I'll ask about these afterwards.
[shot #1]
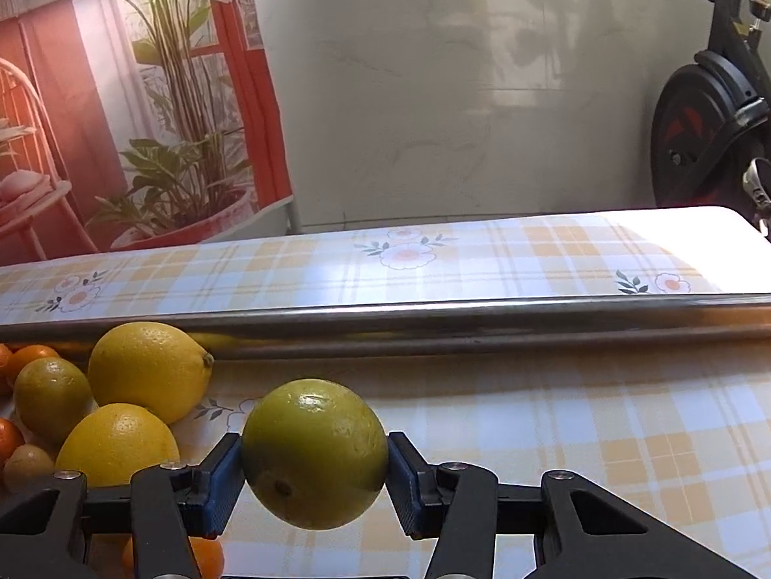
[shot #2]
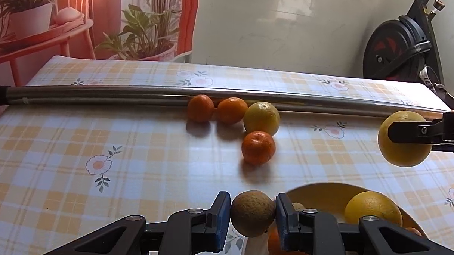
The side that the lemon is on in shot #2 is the right.
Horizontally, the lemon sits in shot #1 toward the left.
